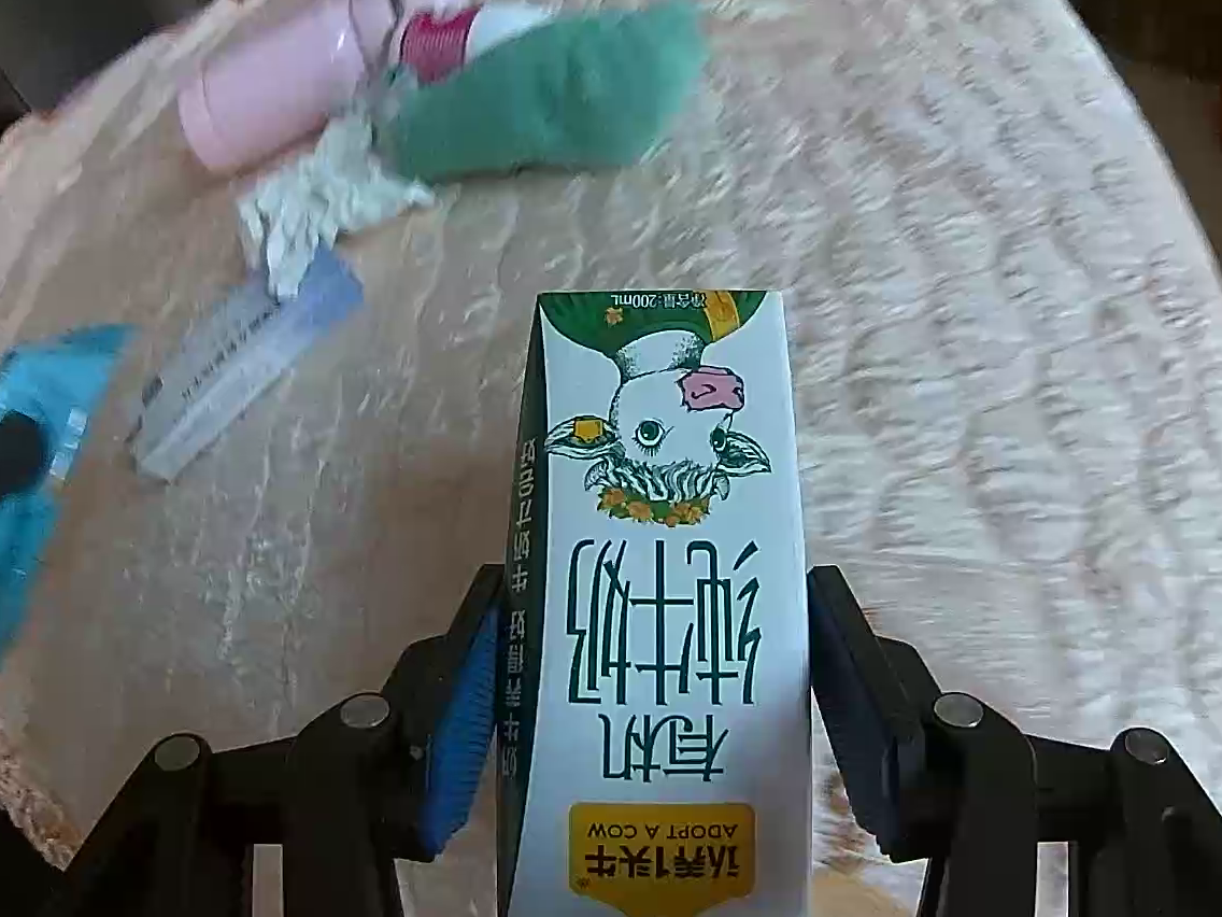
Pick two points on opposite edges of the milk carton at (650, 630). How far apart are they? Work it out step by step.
Physical span: about 4.5 cm
Endpoints: (507, 633), (807, 627)
Span in the image = sqrt((807 - 507)^2 + (633 - 627)^2) = 300 px
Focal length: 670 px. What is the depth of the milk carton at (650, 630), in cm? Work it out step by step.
Distance = focal length * physical span / span in the image = 670 * 4.5 / 300 = 10.1 cm
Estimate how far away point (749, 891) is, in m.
0.07
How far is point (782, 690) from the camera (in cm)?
8.9
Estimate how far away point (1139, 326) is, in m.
0.17
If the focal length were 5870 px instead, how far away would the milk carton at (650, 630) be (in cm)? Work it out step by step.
Distance = focal length * physical span / span in the image = 5870 * 4.5 / 300 = 88.0 cm
